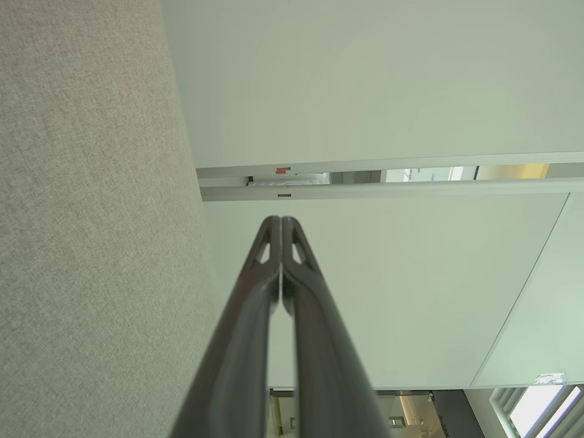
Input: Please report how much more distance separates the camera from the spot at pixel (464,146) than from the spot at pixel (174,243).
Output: 0.387 m
